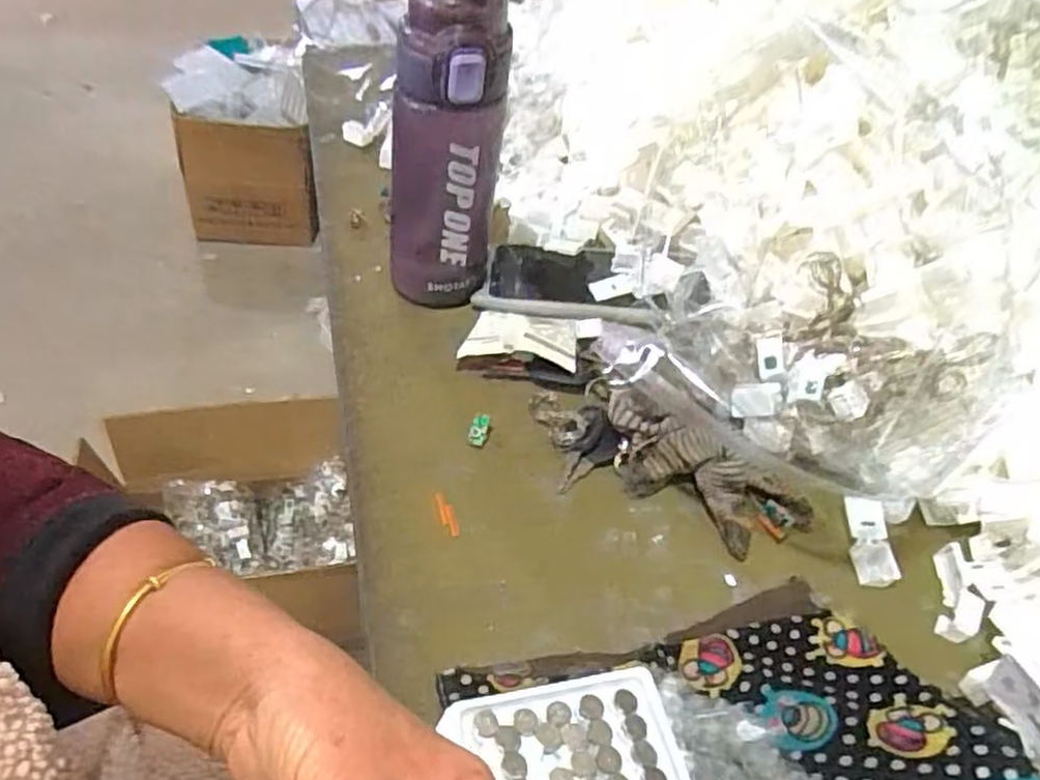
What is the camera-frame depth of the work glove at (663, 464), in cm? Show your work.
Edges: (532, 409), (811, 524)
True span across the view ≈ 18.6 cm
Span in the image = √((811 − 532)² + (524 − 409)²) = 302 px
Focal length ≈ 730 px
Distance = focal length × true span / span in the image = 730 × 18.6 / 302 = 45.0 cm
